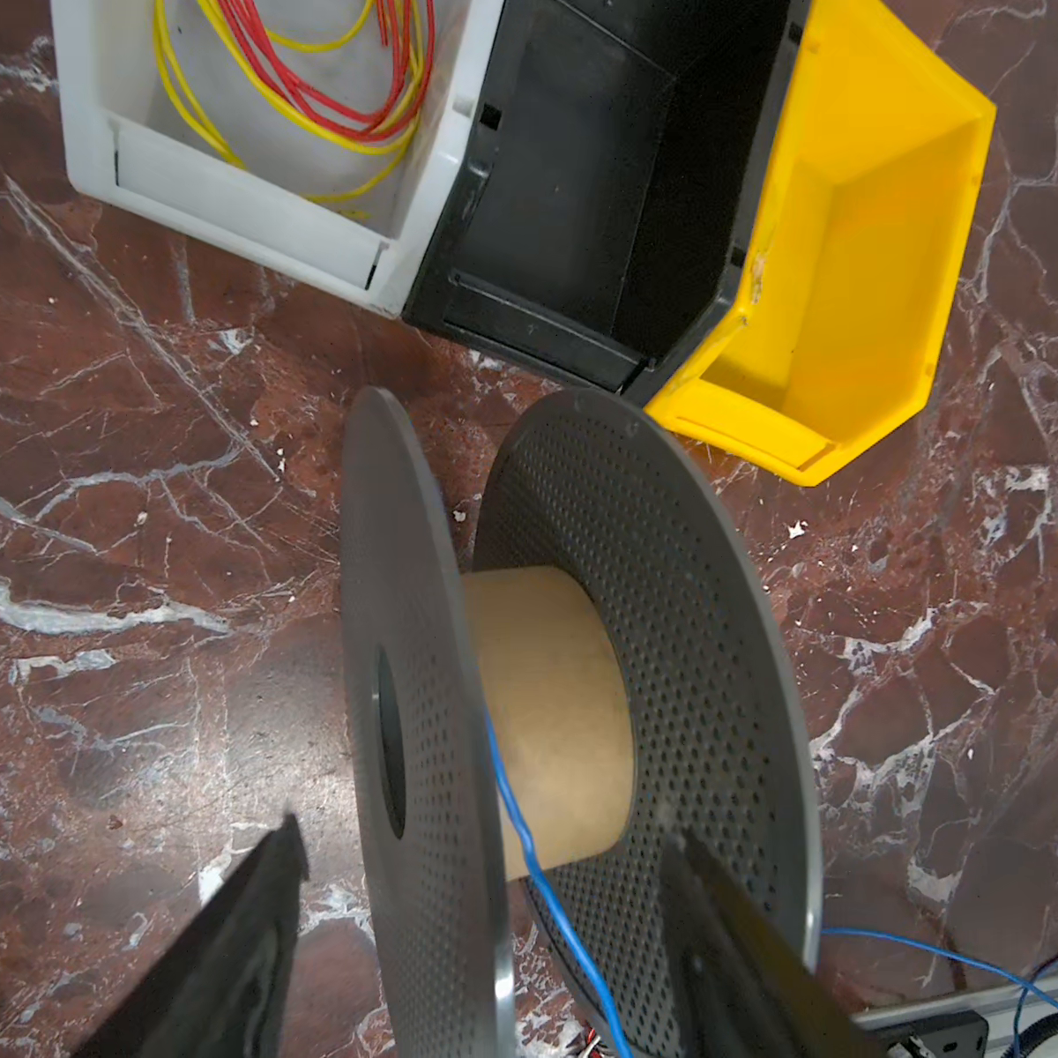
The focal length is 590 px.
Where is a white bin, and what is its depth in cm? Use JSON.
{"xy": [138, 160], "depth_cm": 20.1}
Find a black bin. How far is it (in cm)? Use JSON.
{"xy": [579, 273], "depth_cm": 30.0}
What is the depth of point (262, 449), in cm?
26.0
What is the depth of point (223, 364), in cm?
25.2
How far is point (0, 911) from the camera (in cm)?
24.1
